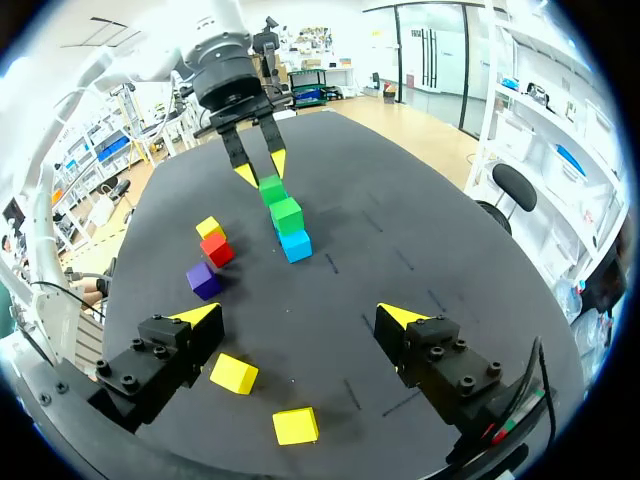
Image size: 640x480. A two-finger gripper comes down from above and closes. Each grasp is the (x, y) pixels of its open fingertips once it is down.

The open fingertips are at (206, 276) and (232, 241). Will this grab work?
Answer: No

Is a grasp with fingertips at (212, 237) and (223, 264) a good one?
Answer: No

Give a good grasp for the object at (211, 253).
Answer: [[204, 264], [234, 242]]

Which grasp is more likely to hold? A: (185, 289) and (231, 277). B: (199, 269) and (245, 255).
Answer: A

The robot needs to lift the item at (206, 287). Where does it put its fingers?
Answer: [[191, 294], [224, 273]]

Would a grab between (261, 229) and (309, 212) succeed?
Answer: Yes

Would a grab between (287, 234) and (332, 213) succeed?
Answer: No

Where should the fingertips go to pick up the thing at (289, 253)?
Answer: [[271, 238], [311, 223]]

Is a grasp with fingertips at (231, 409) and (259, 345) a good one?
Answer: Yes

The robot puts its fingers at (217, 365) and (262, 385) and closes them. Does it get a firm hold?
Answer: Yes

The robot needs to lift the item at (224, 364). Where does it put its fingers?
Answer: [[203, 384], [275, 356]]

